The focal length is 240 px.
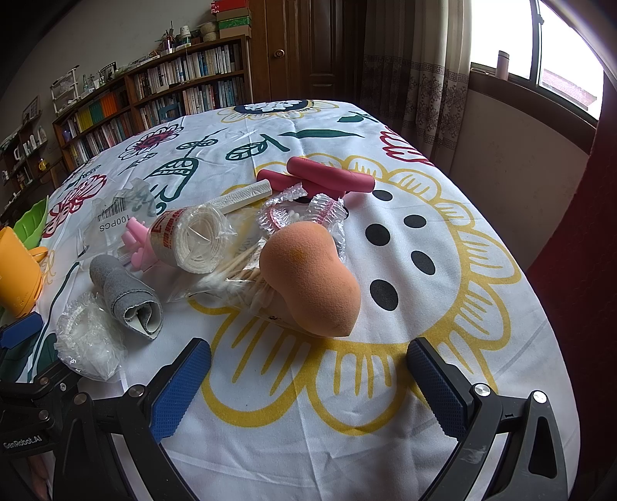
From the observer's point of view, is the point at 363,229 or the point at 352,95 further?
the point at 352,95

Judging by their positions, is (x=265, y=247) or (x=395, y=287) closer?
(x=265, y=247)

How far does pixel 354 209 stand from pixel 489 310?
0.123 meters

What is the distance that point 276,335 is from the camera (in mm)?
115

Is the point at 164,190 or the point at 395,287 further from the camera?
the point at 164,190

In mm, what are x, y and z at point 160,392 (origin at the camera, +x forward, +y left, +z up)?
(65, 54, -44)

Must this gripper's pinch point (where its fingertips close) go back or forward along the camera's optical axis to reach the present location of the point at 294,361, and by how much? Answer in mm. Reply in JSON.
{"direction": "back", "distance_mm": 22}

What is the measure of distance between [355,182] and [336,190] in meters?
0.016

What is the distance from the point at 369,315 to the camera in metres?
0.122

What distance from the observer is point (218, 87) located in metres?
1.105

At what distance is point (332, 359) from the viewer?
10.7 centimetres

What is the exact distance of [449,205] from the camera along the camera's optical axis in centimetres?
18.4

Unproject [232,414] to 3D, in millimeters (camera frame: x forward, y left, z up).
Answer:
(90, 36, -65)

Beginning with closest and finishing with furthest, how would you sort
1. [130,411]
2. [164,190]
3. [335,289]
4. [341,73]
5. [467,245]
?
[130,411] → [335,289] → [467,245] → [164,190] → [341,73]

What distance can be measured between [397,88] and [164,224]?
1.539 meters

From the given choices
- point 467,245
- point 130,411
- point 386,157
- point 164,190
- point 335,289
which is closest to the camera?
point 130,411

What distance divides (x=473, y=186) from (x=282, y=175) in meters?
1.173

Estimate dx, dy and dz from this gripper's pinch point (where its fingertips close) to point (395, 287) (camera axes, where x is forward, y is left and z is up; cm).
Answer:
(0.3, -4.9, 2.7)

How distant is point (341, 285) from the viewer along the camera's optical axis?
3.87 inches

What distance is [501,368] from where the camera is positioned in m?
0.095

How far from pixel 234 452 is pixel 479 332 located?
0.473 feet

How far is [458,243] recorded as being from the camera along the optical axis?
15.3cm

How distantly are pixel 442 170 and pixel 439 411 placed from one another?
1364 mm

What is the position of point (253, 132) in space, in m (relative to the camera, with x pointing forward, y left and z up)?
(0.296, 0.082, 0.202)

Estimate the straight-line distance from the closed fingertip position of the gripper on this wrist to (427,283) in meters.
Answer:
0.076

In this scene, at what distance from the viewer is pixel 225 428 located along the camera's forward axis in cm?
8.5

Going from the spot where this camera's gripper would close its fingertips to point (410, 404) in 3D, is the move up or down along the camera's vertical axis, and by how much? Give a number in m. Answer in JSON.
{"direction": "down", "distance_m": 0.025}
